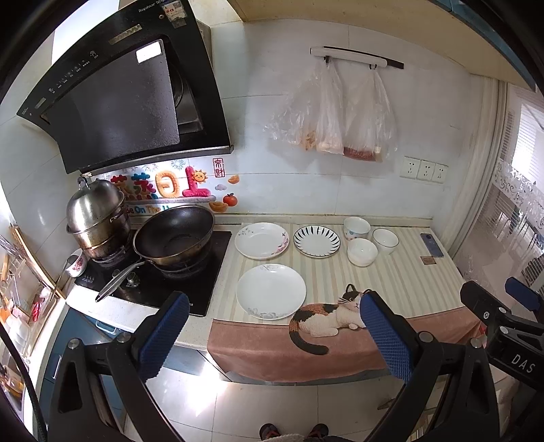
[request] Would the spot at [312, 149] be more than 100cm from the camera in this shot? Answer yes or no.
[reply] no
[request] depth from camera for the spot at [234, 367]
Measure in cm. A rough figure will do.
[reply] Close to 54cm.
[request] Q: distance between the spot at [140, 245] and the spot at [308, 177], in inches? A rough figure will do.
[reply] Straight line: 26in.
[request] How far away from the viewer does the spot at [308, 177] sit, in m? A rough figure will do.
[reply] It's 0.77m away.
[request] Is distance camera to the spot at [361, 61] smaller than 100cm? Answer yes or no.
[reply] yes
